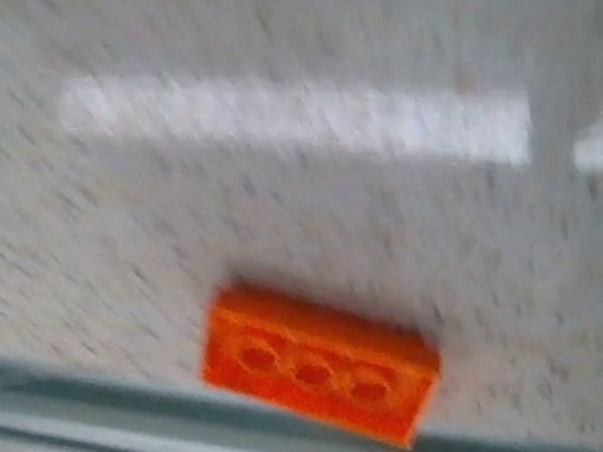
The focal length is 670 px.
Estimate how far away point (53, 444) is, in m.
0.268
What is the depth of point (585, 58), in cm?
13.3
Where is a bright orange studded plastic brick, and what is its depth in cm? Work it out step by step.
Pixel: (339, 367)
Edge pixels: (208, 325), (428, 396)
Size in the image = sqrt((428 - 208)^2 + (396 - 325)^2) = 231 px
True size: about 6.2 cm
Distance from the camera = focal length * true size / size in the image = 670 * 6.2 / 231 = 18.0 cm
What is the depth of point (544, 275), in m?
0.164
